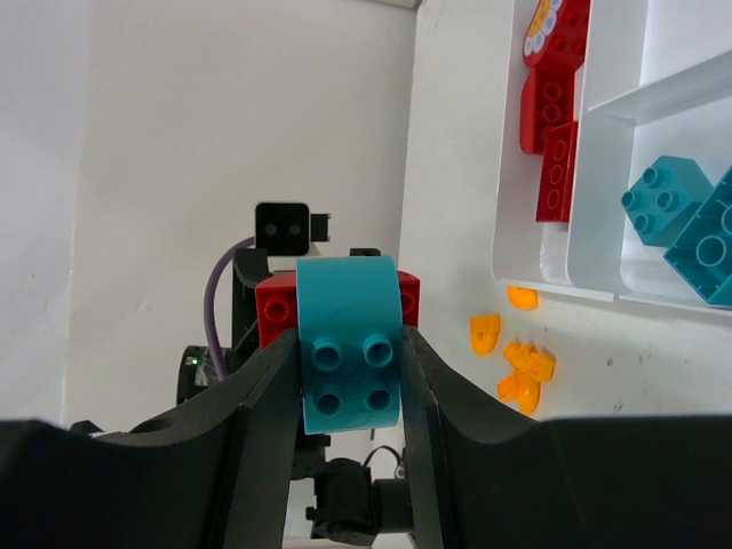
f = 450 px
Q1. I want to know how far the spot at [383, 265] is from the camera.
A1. 14.2 cm

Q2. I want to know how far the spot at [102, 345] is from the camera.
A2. 76.5 cm

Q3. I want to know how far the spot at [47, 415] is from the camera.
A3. 77.8 cm

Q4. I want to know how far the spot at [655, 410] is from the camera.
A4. 23.6 cm

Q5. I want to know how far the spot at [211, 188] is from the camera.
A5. 78.9 cm

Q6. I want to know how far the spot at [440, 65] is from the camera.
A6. 62.9 cm

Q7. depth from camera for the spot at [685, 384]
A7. 22.0 cm

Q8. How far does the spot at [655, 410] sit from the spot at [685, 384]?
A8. 2.4 cm

